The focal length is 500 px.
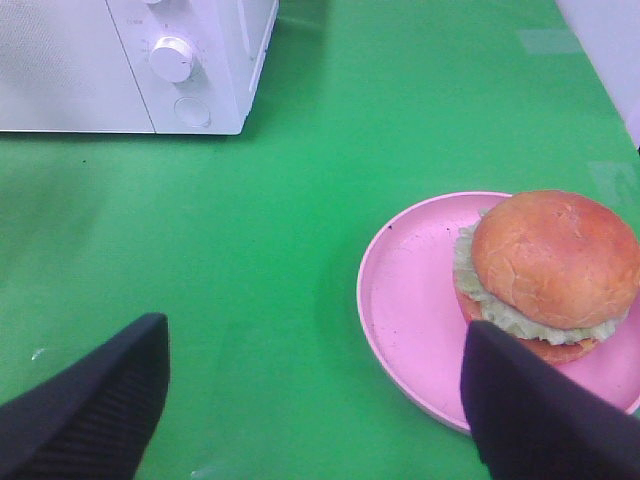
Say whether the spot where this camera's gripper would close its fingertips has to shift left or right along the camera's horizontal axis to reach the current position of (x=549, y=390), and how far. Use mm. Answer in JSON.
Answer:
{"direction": "right", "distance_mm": 40}

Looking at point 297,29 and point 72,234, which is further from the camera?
point 297,29

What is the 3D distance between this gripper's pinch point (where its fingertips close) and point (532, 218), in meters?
0.24

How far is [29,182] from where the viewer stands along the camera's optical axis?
51.0cm

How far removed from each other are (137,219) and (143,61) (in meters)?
0.14

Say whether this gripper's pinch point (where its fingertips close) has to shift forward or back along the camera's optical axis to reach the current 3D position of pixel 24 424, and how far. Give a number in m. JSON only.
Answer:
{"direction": "back", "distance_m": 0.050}

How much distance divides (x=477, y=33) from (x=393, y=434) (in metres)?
0.52

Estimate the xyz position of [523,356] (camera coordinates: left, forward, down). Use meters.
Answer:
(-0.041, 0.101, 0.027)

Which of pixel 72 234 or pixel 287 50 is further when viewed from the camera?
pixel 287 50

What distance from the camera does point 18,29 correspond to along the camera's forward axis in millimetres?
439

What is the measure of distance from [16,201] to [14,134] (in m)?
0.11

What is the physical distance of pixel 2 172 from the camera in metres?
0.52

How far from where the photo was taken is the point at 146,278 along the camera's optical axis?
1.401 feet

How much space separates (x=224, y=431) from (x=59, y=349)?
149 millimetres

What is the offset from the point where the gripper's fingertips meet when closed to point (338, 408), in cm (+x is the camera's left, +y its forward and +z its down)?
(-1.2, 22.9, 9.9)

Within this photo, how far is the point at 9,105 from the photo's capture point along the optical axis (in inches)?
19.79

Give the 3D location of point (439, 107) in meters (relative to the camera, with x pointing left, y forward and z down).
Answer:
(-0.132, 0.556, -0.127)

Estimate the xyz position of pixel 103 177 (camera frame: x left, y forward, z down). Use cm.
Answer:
(21.9, 50.9, -4.5)

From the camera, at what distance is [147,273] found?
1.410 ft

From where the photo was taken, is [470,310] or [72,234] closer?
[470,310]

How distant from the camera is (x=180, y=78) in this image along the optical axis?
1.471 ft

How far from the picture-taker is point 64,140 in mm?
549

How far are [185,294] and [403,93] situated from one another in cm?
33.4

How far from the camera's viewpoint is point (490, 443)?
107 millimetres

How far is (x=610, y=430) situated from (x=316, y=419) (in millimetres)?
292

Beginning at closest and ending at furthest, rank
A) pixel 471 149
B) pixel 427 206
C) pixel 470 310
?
pixel 470 310, pixel 427 206, pixel 471 149

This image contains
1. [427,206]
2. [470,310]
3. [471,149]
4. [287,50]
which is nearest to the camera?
[470,310]
